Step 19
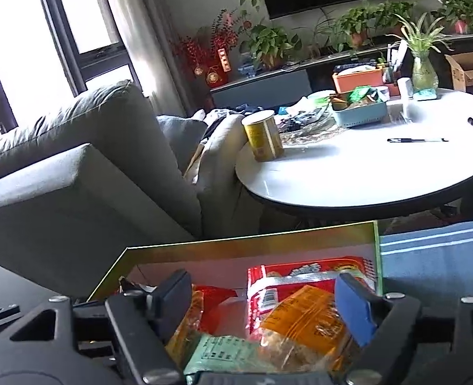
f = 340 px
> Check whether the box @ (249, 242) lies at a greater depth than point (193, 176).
no
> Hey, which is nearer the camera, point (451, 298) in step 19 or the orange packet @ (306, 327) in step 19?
Closer: the orange packet @ (306, 327) in step 19
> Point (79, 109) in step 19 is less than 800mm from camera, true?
yes
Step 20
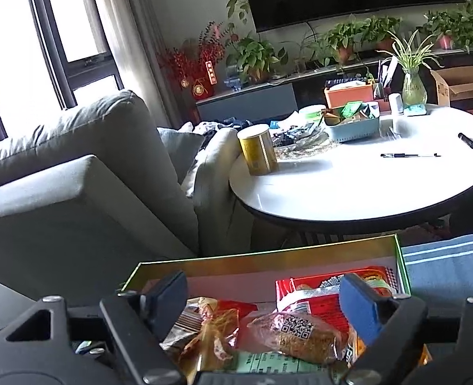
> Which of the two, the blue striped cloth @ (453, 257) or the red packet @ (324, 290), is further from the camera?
It's the blue striped cloth.
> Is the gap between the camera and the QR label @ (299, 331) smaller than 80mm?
no
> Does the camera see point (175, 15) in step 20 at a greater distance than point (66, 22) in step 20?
yes
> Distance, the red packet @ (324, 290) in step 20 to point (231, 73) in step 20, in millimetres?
My estimate is 2236mm.
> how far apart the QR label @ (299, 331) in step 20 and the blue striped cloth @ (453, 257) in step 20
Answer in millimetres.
220mm or so.
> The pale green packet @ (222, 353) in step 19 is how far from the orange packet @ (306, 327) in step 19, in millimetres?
I get 55mm.
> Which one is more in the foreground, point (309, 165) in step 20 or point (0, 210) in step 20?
Point (0, 210) in step 20 is closer to the camera.
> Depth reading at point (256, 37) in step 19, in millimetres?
Maybe 2131mm.
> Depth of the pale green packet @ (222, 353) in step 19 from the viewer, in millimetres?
193mm, roughly.
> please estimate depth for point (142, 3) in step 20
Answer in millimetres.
It's about 2104mm away.
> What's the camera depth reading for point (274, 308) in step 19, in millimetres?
The camera is 227mm from point (274, 308) in step 19.
